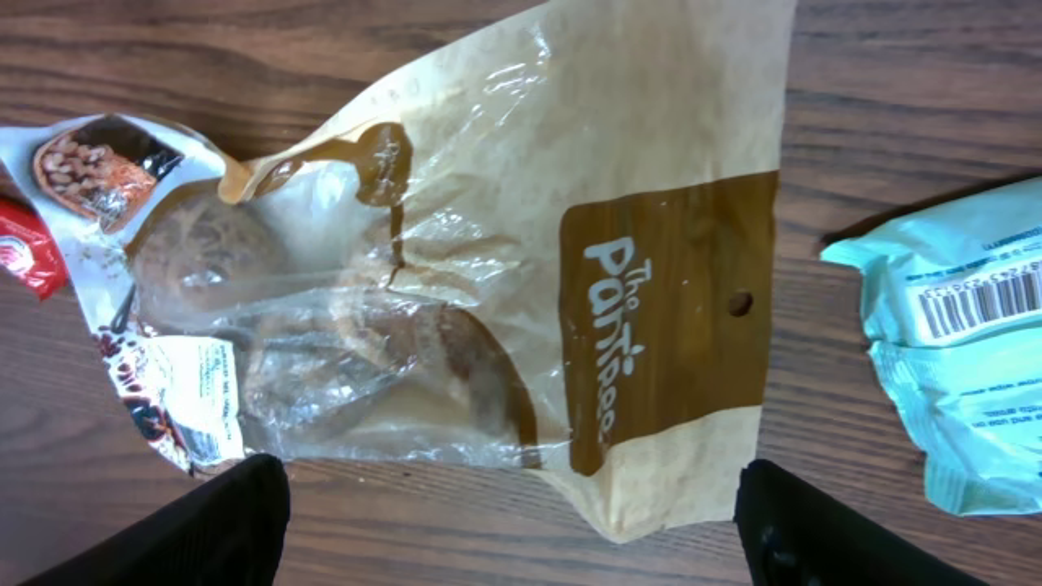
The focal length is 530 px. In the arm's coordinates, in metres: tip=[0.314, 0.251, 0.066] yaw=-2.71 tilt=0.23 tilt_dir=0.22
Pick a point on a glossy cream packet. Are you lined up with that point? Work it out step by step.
Glossy cream packet: at (458, 287)
Going straight down, the gripper lands at: (555, 365)
Gap right in the image ≈ -0.026 m
Gap up in the image ≈ 0.018 m
Image right, in the arm's axes = (cos(yaw), sin(yaw)) = (cos(-2.71), sin(-2.71)) = (-0.908, -0.418)
Image up, in the arm's axes = (-sin(yaw), cos(yaw)) = (0.418, -0.908)
Move = gap right · image right + gap up · image up = -0.026 · (-0.908, -0.418) + 0.018 · (0.418, -0.908) = (0.031, -0.005) m
Goal = tip + move = (0.314, 0.251) + (0.031, -0.005) = (0.345, 0.246) m
Distance to move = √(0.031² + (-0.005)²) = 0.031 m
Lined up (within 0.02 m)? 0.031 ≥ 0.02, so no
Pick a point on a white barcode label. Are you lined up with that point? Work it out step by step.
White barcode label: at (967, 303)
Going straight down, the gripper lands at: (555, 365)
Gap right in the image ≈ 0.089 m
Gap up in the image ≈ 0.023 m
Image right, in the arm's axes = (cos(yaw), sin(yaw)) = (cos(-2.71), sin(-2.71)) = (-0.908, -0.418)
Image up, in the arm's axes = (-sin(yaw), cos(yaw)) = (0.418, -0.908)
Move = gap right · image right + gap up · image up = 0.089 · (-0.908, -0.418) + 0.023 · (0.418, -0.908) = (-0.071, -0.058) m
Goal = tip + move = (0.314, 0.251) + (-0.071, -0.058) = (0.243, 0.193) m
Distance to move = √((-0.071)² + (-0.058)²) = 0.092 m
Lined up (within 0.02 m)? 0.092 ≥ 0.02, so no
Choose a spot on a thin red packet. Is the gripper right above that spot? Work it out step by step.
Thin red packet: at (30, 258)
Going straight down, the gripper lands at: (555, 365)
Gap right in the image ≈ -0.200 m
Gap up in the image ≈ 0.005 m
Image right, in the arm's axes = (cos(yaw), sin(yaw)) = (cos(-2.71), sin(-2.71)) = (-0.908, -0.418)
Image up, in the arm's axes = (-sin(yaw), cos(yaw)) = (0.418, -0.908)
Move = gap right · image right + gap up · image up = -0.200 · (-0.908, -0.418) + 0.005 · (0.418, -0.908) = (0.184, 0.079) m
Goal = tip + move = (0.314, 0.251) + (0.184, 0.079) = (0.498, 0.330) m
Distance to move = √(0.184² + 0.079²) = 0.200 m
Lined up (within 0.02 m)? 0.200 ≥ 0.02, so no
